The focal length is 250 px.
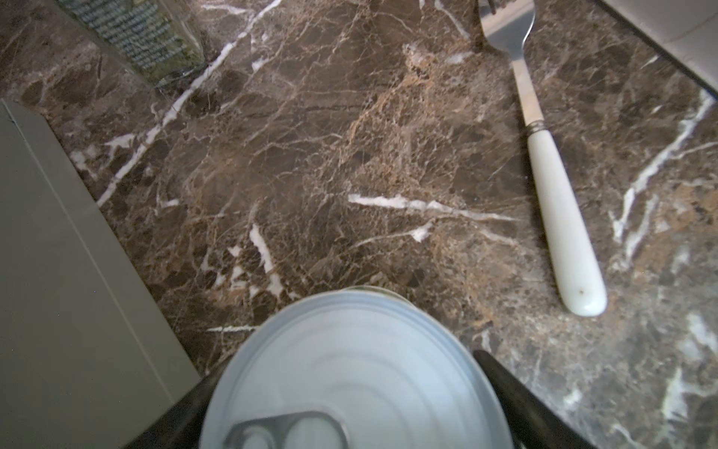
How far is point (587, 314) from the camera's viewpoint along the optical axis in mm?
108

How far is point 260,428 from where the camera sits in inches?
2.38

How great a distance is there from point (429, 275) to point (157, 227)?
0.500ft

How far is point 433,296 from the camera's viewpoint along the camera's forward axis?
4.83 inches

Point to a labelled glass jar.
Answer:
(139,34)

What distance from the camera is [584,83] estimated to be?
0.14 m

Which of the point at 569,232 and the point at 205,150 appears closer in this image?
the point at 569,232

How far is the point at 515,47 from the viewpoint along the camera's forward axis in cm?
13.4

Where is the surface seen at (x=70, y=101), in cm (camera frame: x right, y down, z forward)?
(-19.2, -7.5, 16.7)

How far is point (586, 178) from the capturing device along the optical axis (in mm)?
127

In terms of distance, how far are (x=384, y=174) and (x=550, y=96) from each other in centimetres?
9.9

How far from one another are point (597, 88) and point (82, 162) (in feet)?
1.00

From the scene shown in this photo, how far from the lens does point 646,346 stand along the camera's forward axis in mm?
111

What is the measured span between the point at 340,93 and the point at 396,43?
4.5 centimetres

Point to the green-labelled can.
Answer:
(350,341)

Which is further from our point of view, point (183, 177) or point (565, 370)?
point (183, 177)

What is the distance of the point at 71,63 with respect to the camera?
0.17m

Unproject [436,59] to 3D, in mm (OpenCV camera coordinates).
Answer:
(46, -90, 148)

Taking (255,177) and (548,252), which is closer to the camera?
(548,252)

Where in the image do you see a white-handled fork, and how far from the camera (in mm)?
(559, 217), 116 mm
